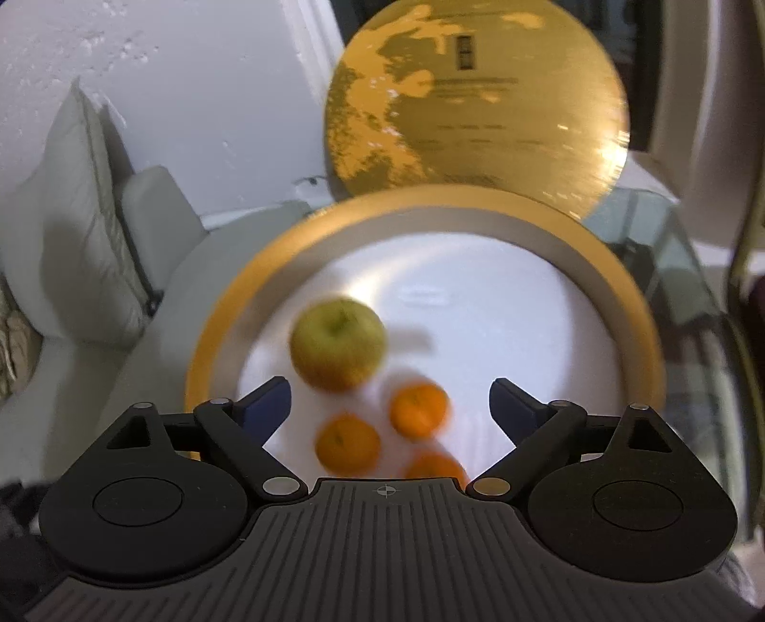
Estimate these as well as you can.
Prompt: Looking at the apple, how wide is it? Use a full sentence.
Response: The estimated width of the apple is 7.4 cm.

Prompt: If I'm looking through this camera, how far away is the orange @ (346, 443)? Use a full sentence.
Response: The depth of the orange @ (346, 443) is 22.7 cm.

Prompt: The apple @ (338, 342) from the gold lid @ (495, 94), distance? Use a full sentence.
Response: Between the apple @ (338, 342) and the gold lid @ (495, 94), the distance is 30.1 cm.

